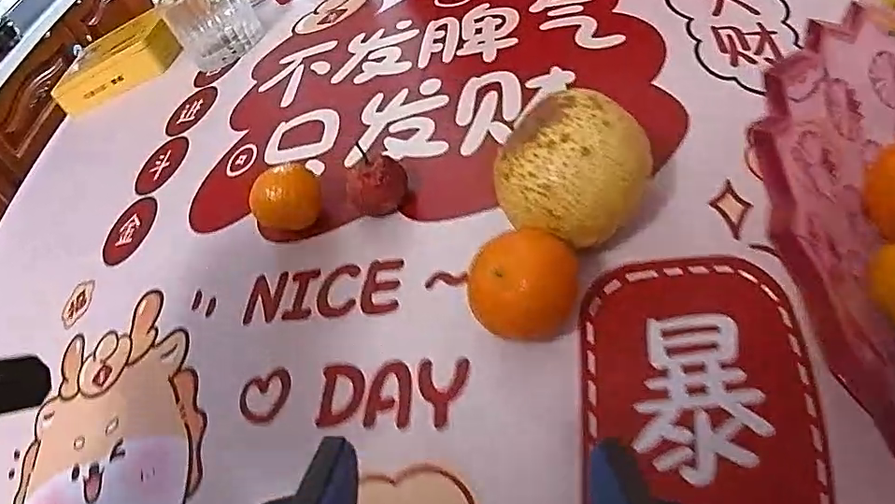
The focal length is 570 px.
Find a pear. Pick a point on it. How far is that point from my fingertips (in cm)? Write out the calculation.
Where the fingertips would meet: pixel (476, 459), depth ≈ 12.9 cm
Pear: pixel (575, 165), depth ≈ 21.5 cm
Forward = object depth − fingertip depth = 21.5 − 12.9 = 8.6 cm
Right of the fingertips ≈ 3.9 cm
Down from the fingertips ≈ -8.9 cm
Straight-line distance = √(forward² + right² + down²) = √(8.6² + 3.9² + (-8.9)²) = 13.0 cm
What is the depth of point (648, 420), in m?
0.208
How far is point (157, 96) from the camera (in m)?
0.493
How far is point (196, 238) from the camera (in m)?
0.343
